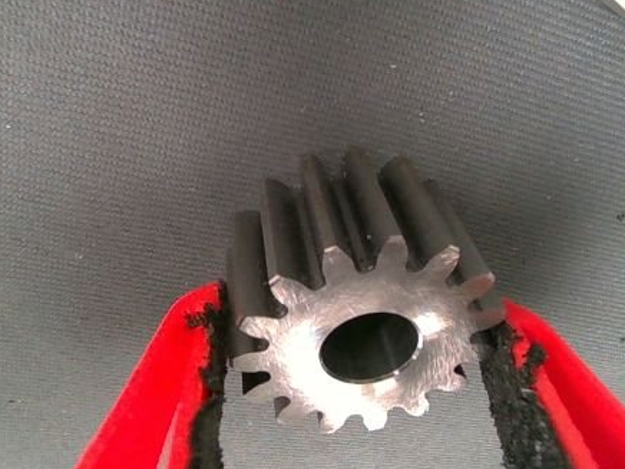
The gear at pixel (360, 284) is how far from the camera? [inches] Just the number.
3.0
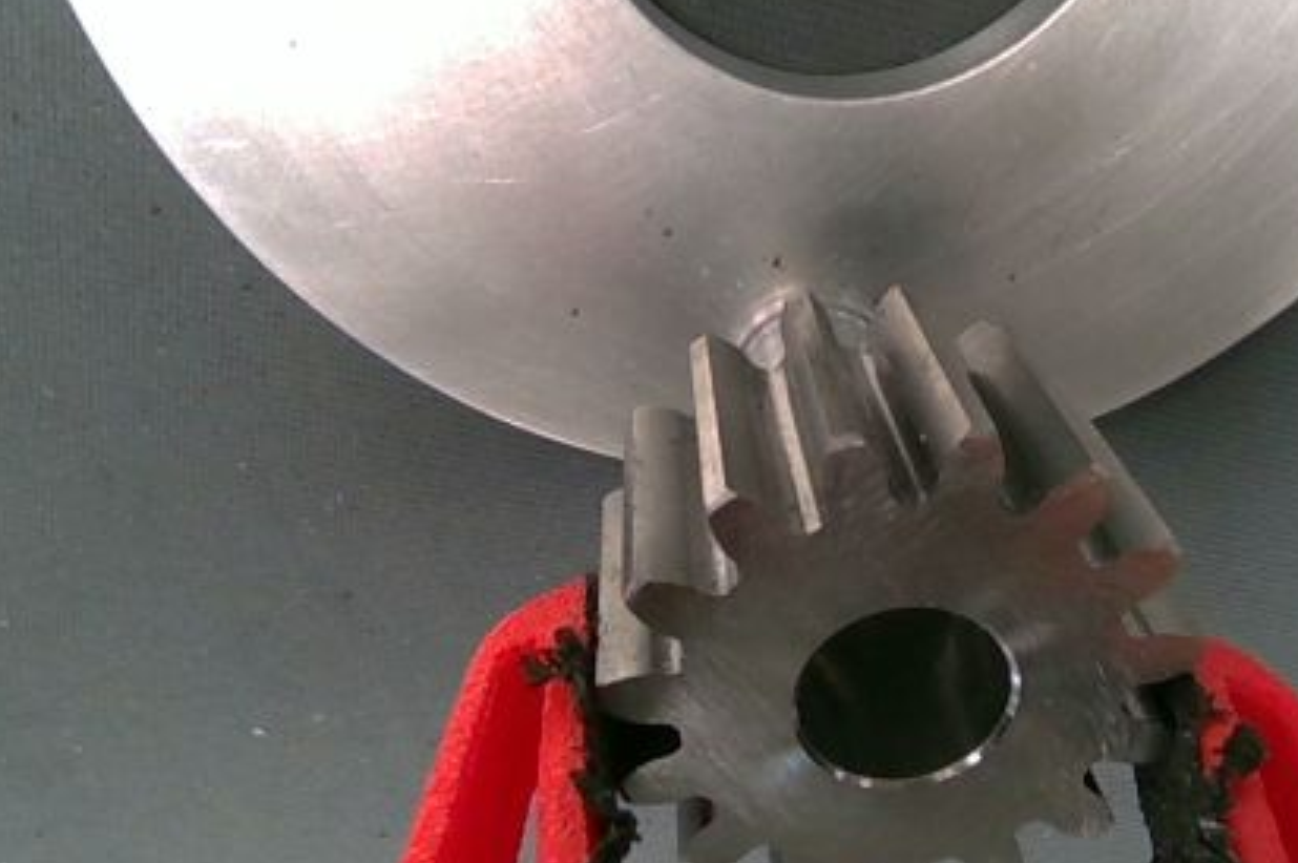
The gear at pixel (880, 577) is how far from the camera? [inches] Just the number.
3.0
